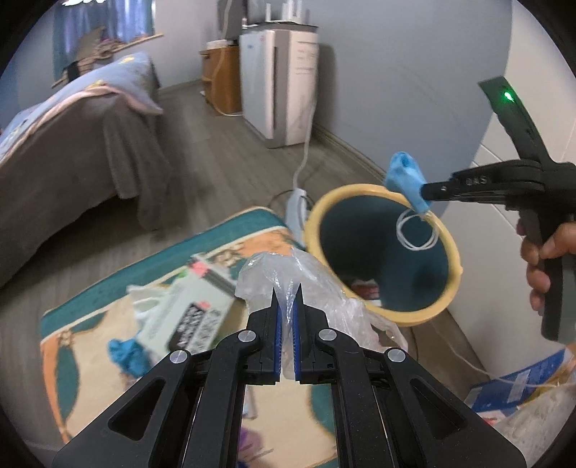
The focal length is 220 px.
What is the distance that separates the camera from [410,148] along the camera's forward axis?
623 millimetres

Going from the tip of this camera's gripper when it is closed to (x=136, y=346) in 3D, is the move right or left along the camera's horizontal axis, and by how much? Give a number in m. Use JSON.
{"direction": "left", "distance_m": 0.158}

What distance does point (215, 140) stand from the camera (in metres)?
1.06

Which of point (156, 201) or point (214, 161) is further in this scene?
point (214, 161)

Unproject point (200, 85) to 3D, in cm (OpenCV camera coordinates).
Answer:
(-116.0, -201.0, 223.7)

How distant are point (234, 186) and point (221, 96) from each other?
91.8 cm

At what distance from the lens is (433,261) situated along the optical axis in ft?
1.12

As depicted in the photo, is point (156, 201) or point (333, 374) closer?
point (333, 374)

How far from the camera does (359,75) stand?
2.144 feet

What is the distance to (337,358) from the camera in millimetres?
61

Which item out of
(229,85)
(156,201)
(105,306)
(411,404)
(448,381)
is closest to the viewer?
(411,404)

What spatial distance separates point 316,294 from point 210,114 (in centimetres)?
164.3

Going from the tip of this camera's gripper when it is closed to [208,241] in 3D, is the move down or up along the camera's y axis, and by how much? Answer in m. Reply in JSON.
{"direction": "up", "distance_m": 0.030}

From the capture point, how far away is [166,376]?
4.9 centimetres

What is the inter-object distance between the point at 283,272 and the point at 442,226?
0.35 meters

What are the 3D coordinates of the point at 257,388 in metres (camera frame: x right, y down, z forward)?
(-0.034, 0.168, 0.204)

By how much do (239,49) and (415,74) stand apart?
44.34 inches

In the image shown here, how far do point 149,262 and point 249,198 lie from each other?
1.656 feet

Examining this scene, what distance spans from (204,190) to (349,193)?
0.59m

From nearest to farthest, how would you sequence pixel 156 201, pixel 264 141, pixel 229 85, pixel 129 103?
pixel 129 103 < pixel 156 201 < pixel 264 141 < pixel 229 85

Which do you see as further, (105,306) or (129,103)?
(129,103)

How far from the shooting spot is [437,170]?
0.56 meters

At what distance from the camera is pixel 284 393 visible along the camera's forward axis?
199mm

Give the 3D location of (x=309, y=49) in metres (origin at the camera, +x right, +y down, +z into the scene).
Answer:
(0.090, -0.789, 0.677)

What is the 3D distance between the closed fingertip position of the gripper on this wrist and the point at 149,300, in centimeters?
18.2

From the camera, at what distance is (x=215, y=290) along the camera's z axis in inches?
9.61

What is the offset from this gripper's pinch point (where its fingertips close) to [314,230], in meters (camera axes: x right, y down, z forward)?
(0.038, -0.046, 0.183)
